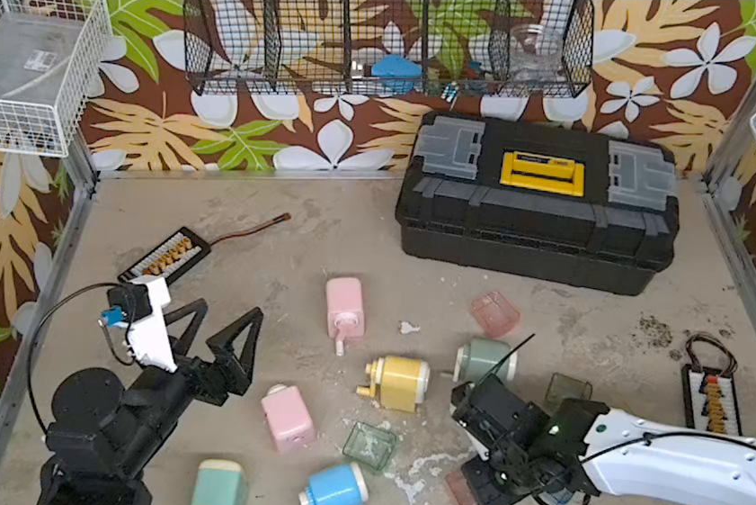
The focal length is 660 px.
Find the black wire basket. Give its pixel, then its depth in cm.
(435, 24), 99.2 cm
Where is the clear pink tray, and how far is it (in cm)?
(496, 317), 103.5 cm
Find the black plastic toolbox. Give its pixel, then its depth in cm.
(572, 204), 95.4 cm
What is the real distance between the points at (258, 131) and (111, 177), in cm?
31.0
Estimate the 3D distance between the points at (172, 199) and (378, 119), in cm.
40.7
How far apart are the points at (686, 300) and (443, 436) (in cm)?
46.5
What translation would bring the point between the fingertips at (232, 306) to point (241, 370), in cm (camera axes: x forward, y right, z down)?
-6.6, 2.2, 5.7
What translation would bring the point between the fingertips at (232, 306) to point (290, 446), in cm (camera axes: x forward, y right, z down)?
14.3, 4.7, 19.8
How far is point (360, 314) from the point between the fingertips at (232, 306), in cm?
28.3
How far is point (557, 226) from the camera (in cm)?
95.5
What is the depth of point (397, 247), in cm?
111.7
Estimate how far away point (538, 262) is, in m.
0.99
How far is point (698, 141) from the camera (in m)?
1.21
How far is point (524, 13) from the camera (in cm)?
97.5
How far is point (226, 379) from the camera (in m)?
0.65
